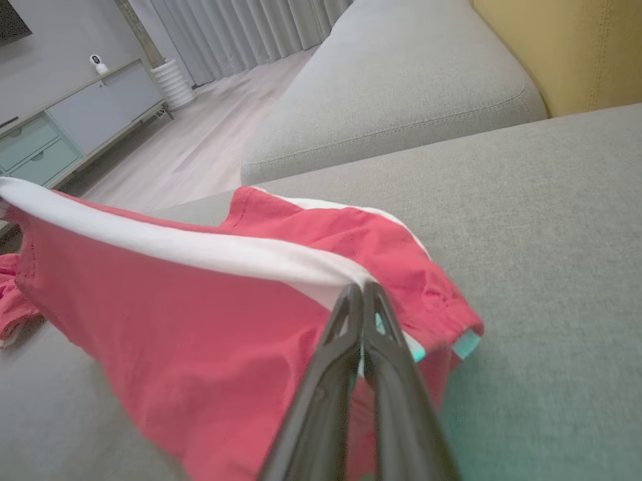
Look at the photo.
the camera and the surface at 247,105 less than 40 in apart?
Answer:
no
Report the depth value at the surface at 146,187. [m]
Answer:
Depth: 1.90 m.
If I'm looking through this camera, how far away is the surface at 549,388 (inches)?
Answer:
Roughly 6 in from the viewpoint.
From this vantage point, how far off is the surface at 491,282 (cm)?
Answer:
Close to 19 cm.
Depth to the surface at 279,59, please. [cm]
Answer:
That's 359 cm.
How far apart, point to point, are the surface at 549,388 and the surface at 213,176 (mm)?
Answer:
They're about 1688 mm apart.
